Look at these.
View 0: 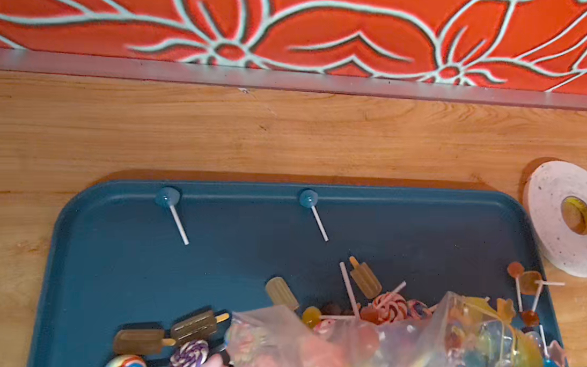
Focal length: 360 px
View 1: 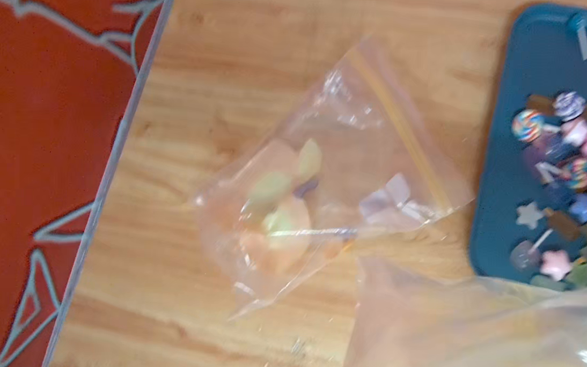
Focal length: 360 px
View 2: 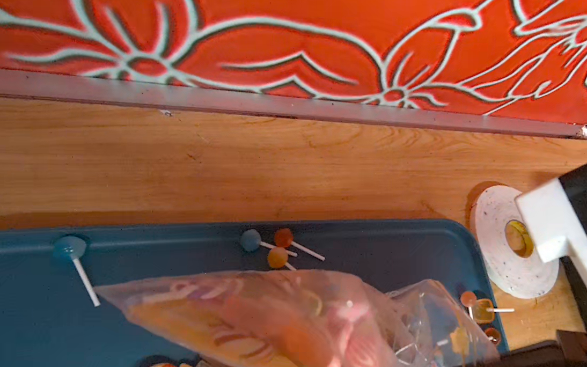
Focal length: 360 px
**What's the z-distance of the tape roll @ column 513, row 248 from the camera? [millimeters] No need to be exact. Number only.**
345

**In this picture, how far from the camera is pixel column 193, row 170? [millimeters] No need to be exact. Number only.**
300

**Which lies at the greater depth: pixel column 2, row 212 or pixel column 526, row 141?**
pixel column 526, row 141

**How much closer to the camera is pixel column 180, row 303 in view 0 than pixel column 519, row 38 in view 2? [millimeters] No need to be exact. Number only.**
85

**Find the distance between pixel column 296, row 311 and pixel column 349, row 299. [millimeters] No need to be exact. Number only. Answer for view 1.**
49

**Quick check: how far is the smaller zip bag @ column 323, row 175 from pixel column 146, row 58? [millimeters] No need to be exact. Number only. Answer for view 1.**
261

